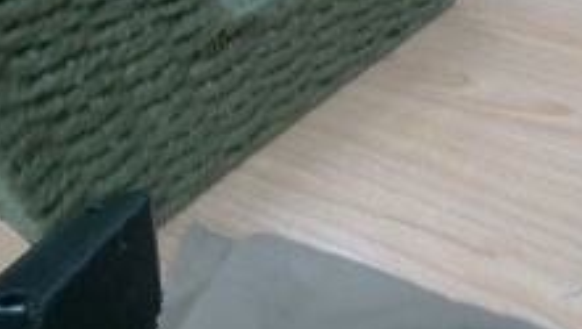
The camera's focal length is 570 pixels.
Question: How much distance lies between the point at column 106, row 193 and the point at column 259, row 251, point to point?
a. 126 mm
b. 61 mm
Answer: b.

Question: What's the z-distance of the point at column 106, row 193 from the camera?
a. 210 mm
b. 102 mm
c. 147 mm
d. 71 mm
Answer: a.

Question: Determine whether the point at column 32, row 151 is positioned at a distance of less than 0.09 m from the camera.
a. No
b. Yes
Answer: a.

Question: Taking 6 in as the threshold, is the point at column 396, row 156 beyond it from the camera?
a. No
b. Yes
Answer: b.

